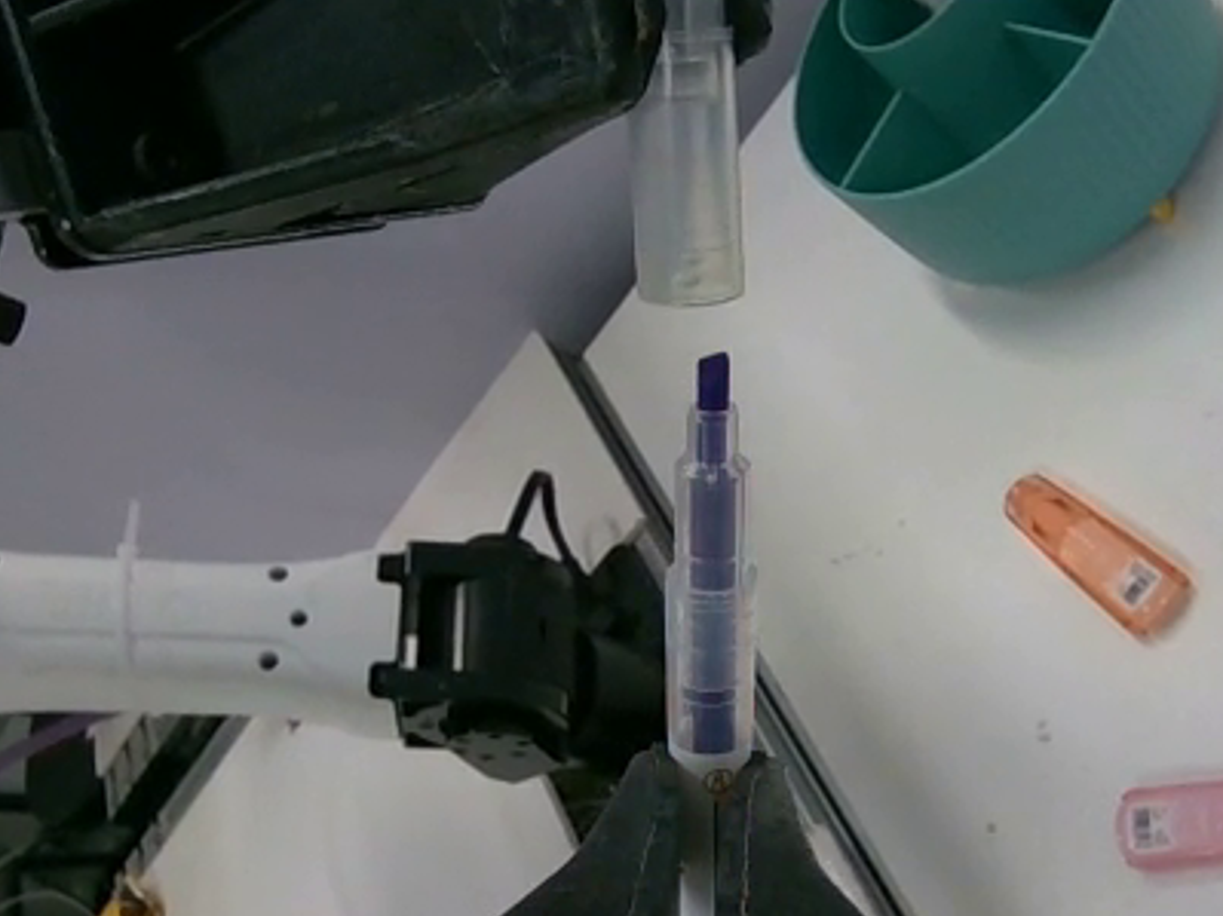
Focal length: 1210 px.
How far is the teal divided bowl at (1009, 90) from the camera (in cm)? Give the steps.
Physical size: about 16.3 cm
Edge pixels: (795, 94), (1221, 94)
Apparent size = 1221 - 795 = 426 px
Depth = focal length * physical size / apparent size = 1210 * 16.3 / 426 = 46.3 cm
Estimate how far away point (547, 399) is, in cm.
71.4
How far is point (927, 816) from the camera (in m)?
0.462
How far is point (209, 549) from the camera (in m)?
0.764
